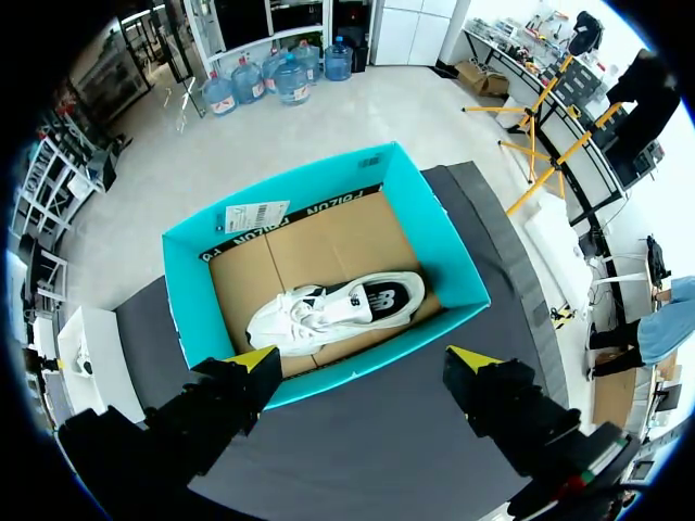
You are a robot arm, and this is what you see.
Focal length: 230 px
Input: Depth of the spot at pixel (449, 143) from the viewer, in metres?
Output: Somewhere near 1.550 m.
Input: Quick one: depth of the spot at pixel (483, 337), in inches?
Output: Looks like 16.1 in.
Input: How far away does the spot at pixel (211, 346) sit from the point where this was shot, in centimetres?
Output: It's about 28.3 cm away.
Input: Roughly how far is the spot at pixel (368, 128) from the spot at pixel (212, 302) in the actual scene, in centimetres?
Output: It's about 164.6 cm.
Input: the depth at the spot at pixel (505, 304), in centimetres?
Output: It's roughly 43.2 cm from the lens.
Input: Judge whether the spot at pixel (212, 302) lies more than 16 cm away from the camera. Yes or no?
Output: yes
